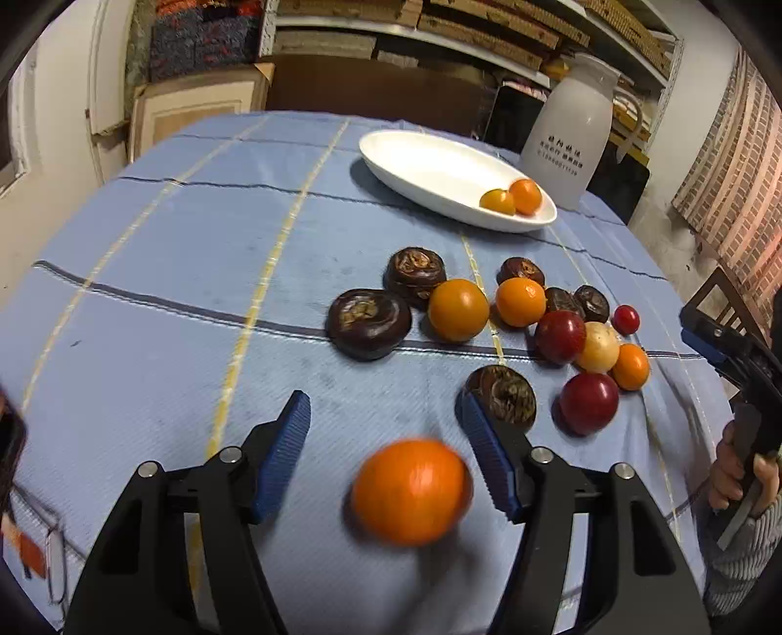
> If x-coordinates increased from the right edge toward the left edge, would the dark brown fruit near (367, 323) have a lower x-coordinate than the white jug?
No
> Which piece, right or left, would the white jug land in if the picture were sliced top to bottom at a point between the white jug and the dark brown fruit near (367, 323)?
Right
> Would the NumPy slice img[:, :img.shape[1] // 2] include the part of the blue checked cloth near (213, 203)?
Yes
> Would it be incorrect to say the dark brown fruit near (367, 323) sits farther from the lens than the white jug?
Yes
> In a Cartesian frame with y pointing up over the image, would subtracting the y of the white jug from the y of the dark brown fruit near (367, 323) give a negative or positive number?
Negative
